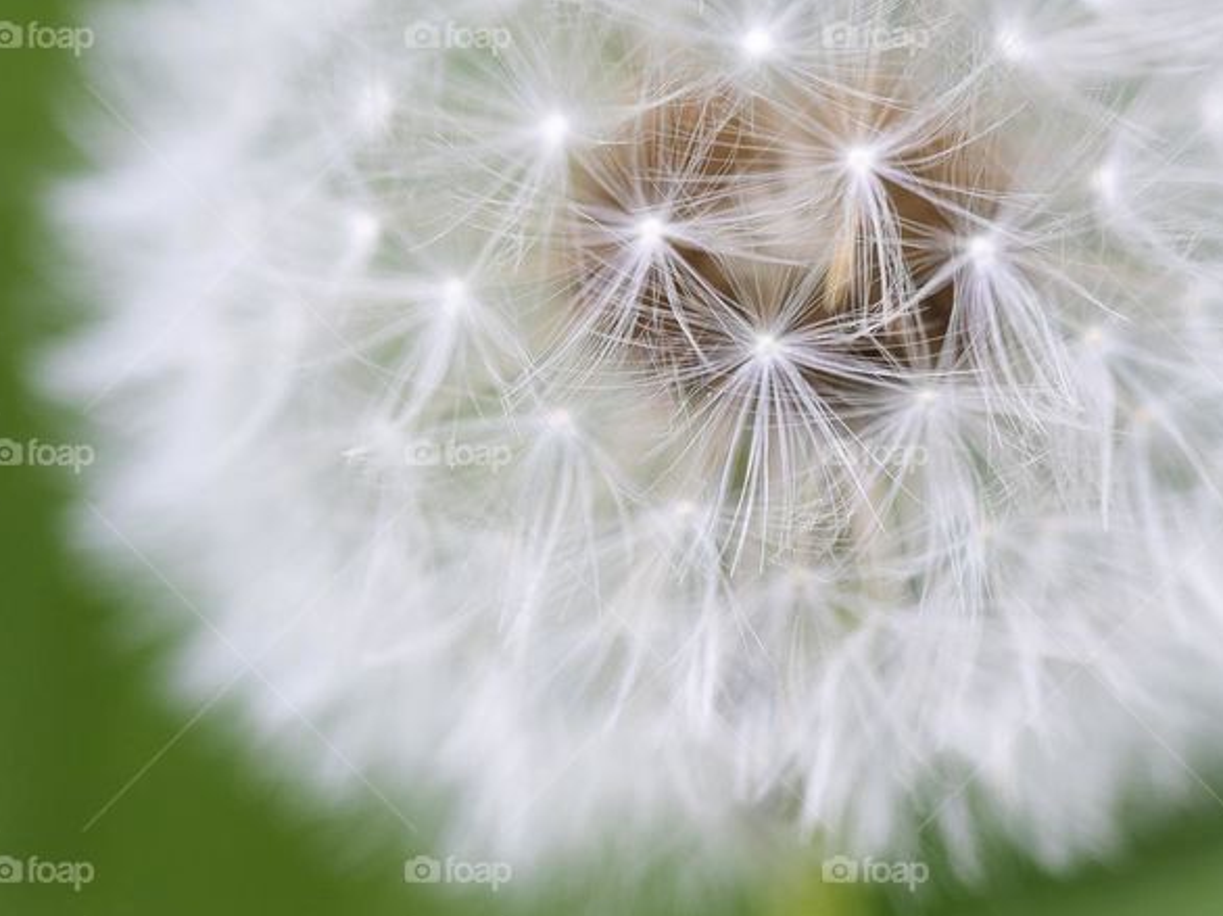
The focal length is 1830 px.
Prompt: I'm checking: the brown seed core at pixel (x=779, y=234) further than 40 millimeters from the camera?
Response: Yes.

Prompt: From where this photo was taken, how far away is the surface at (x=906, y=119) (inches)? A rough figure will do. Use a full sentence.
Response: In camera coordinates, the surface at (x=906, y=119) has a depth of 2 inches.

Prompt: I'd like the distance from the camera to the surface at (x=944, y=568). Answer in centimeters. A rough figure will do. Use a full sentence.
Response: Relative to the camera, the surface at (x=944, y=568) sits at a depth of 6 centimeters.

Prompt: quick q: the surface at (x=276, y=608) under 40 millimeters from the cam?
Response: No.

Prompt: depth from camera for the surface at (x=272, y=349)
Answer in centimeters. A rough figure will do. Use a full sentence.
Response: Measured from the camera, the surface at (x=272, y=349) is 6 centimeters away.

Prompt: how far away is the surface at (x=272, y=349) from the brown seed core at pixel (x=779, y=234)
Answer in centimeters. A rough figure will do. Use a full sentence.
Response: The distance from the brown seed core at pixel (x=779, y=234) to the surface at (x=272, y=349) is 2 centimeters.

